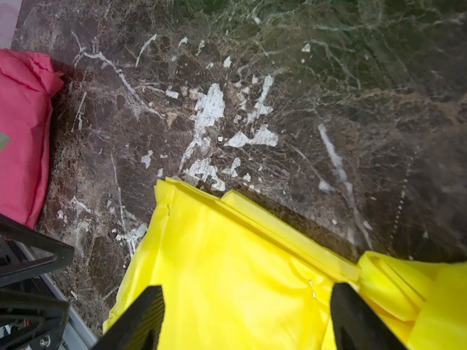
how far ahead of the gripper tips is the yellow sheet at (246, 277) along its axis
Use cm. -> 6.3
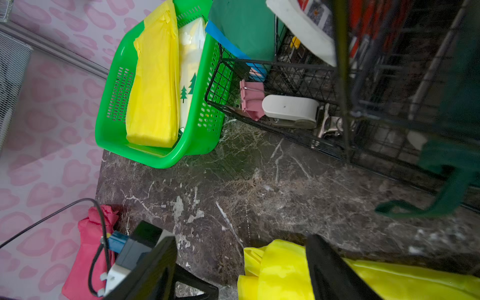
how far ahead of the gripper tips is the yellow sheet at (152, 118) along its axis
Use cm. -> 25.9
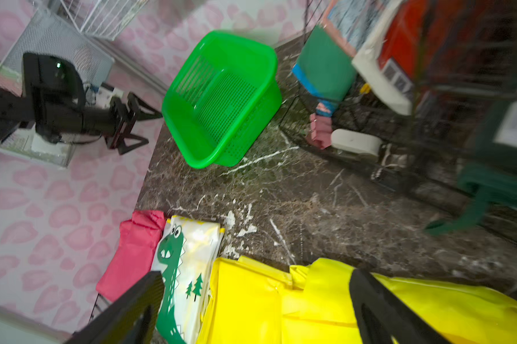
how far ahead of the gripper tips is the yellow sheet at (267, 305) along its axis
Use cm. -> 11.9
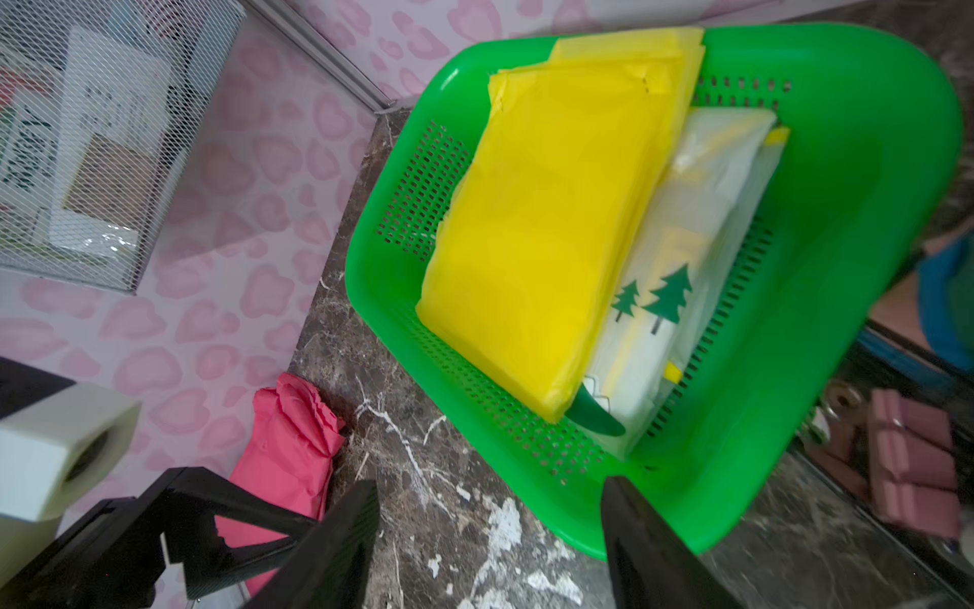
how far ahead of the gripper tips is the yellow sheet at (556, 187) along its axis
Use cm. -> 19.5
